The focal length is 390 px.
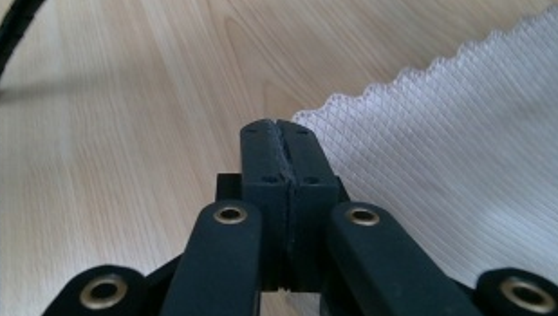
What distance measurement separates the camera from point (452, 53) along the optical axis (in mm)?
228

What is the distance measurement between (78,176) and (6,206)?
33 mm

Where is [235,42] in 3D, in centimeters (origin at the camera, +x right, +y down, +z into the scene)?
(-2.6, -6.8, 22.7)

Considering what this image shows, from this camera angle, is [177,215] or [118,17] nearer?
[177,215]

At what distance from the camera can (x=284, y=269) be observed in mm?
84

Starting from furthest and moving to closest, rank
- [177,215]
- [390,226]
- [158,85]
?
[158,85] → [177,215] → [390,226]

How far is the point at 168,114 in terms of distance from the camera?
196 mm

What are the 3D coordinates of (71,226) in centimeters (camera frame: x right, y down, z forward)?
(-8.9, 2.9, 16.1)

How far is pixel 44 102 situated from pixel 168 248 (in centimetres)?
11.1

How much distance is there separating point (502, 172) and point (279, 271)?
0.137 meters

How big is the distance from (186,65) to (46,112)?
0.078 meters

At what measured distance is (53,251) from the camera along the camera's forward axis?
155 millimetres

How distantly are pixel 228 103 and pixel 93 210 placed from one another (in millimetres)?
83

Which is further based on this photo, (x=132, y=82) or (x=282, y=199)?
(x=132, y=82)

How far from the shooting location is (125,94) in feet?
0.662

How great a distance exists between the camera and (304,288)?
84mm

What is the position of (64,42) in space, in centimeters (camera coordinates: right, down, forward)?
(-12.9, -7.0, 22.1)

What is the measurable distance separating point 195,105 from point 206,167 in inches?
1.50

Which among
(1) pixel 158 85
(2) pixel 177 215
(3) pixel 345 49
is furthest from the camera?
(3) pixel 345 49

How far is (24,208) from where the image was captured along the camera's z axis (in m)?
0.164

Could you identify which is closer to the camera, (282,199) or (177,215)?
(282,199)

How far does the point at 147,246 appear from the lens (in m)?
0.158

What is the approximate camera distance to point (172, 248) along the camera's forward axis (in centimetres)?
15.9
